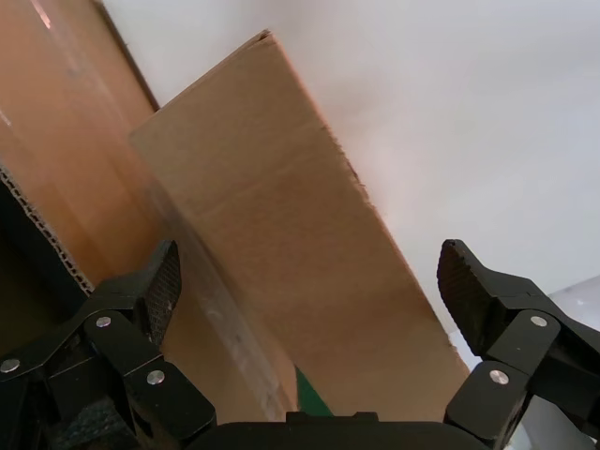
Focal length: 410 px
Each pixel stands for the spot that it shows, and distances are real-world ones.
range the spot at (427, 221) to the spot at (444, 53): 14.8 cm
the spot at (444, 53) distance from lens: 33.4 cm
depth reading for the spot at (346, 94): 34.2 cm
